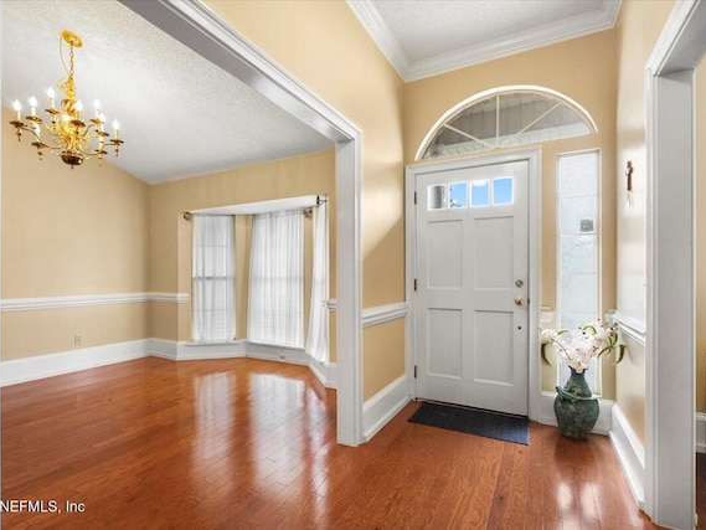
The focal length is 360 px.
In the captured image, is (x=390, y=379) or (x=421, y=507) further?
(x=390, y=379)

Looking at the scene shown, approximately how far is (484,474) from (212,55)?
2633mm

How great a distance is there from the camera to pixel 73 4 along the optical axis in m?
2.53

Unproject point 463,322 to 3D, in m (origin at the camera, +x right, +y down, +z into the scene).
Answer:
(0.96, 0.50, 3.15)

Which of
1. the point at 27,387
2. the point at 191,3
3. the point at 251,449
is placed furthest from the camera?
the point at 27,387

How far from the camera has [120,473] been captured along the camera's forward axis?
2152 mm

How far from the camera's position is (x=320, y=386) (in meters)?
3.84

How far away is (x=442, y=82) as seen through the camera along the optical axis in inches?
128

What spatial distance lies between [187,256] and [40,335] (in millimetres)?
1921

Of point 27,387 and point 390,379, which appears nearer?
point 390,379

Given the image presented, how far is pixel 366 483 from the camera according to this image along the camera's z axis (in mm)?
2043

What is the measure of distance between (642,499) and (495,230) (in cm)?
192

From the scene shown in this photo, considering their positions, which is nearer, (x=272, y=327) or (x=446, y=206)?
(x=446, y=206)

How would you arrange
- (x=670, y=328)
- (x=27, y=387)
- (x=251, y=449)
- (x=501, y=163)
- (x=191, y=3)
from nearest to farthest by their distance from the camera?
(x=191, y=3)
(x=670, y=328)
(x=251, y=449)
(x=501, y=163)
(x=27, y=387)

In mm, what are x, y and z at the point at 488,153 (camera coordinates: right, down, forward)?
(1140, -945, 3052)

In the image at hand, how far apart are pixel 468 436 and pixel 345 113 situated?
2458mm

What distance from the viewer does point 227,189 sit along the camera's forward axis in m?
4.73

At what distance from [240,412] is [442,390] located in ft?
5.90

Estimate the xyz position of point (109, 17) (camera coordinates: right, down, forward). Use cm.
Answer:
(-181, -184, 261)

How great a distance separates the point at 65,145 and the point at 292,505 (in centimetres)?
339

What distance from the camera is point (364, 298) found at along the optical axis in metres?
2.61

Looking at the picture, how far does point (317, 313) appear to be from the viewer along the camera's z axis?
175 inches

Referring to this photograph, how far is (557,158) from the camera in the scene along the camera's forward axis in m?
2.86
